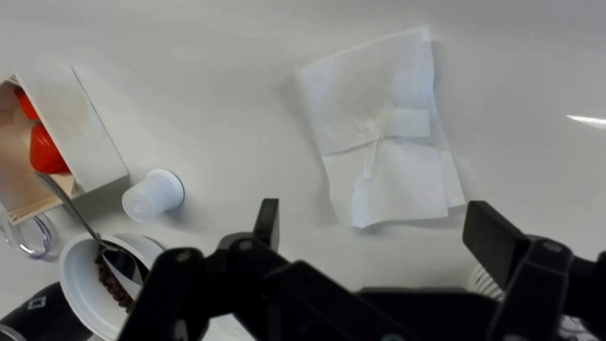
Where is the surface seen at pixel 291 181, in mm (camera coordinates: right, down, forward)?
(-14, 9, 355)

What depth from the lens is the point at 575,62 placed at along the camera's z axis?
0.855ft

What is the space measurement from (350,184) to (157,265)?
0.821 feet

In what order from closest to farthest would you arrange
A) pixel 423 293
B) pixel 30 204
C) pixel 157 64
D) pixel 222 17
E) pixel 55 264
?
pixel 423 293 < pixel 222 17 < pixel 157 64 < pixel 30 204 < pixel 55 264

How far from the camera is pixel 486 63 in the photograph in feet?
0.908

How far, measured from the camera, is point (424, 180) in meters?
0.316

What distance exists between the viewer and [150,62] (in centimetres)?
35.9

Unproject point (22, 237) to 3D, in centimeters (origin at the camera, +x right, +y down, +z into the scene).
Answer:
(-40.5, 9.4, 49.9)

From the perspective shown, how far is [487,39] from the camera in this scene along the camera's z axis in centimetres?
27.2

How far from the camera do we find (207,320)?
0.113m

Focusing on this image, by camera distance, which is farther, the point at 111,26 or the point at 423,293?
the point at 111,26

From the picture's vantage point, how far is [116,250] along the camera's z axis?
1.334ft

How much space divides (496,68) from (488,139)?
0.185ft

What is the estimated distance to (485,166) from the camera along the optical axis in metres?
0.298

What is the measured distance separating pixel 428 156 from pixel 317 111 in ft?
0.353

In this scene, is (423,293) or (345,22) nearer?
(423,293)

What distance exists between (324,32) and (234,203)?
20.0cm

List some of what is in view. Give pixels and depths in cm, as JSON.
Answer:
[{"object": "white table", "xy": [218, 109], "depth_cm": 35.3}, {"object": "upturned white cup", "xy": [154, 194], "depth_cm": 36.3}]
